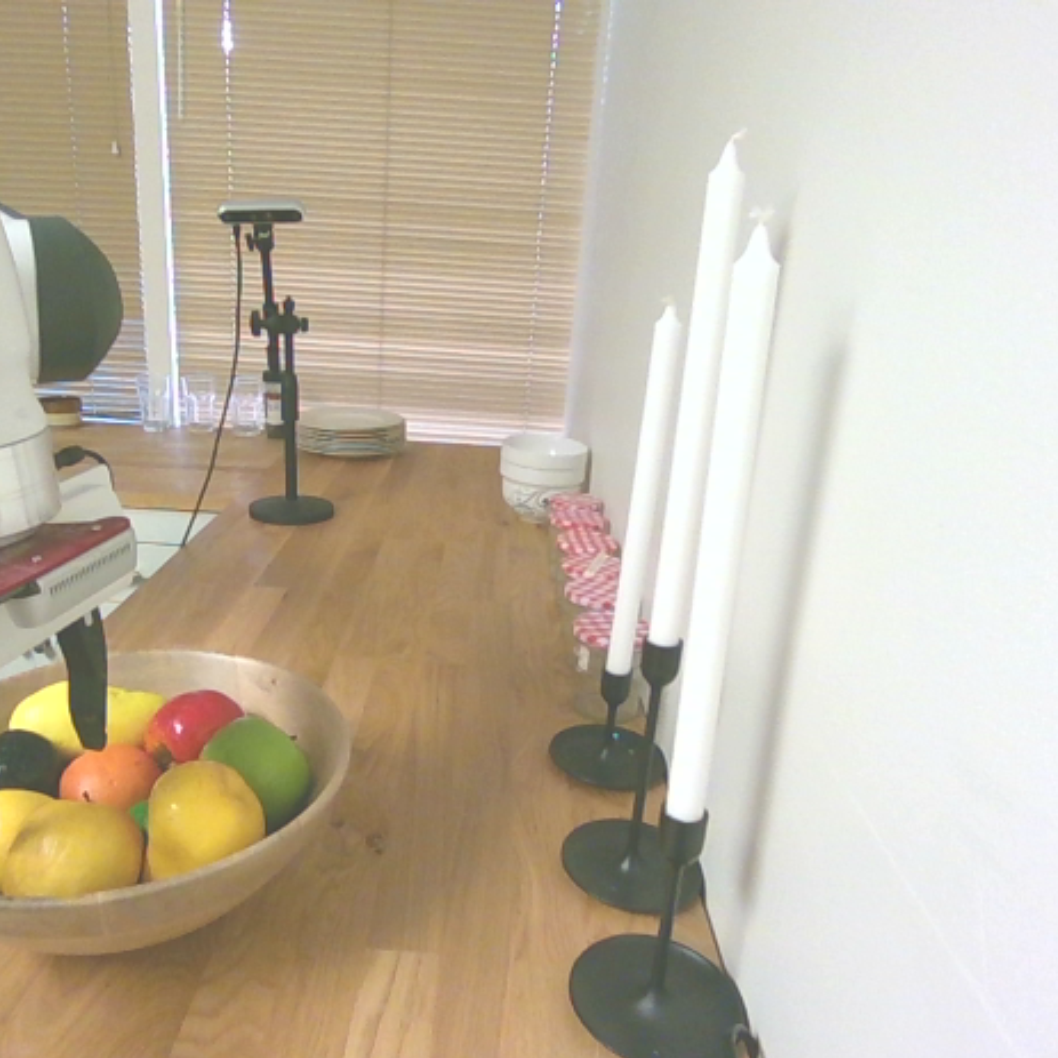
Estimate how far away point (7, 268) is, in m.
0.431
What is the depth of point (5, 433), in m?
0.439
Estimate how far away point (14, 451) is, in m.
0.445
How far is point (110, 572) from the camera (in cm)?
55.6
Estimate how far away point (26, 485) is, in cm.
45.4
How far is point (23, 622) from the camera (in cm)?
49.7
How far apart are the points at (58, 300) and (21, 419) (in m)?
0.104
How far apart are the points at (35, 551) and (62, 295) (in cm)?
14.9
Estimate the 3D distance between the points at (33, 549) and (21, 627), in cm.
4.3
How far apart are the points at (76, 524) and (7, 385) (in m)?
0.110
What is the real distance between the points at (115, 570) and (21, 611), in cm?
7.4
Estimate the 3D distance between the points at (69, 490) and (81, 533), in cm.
2.8
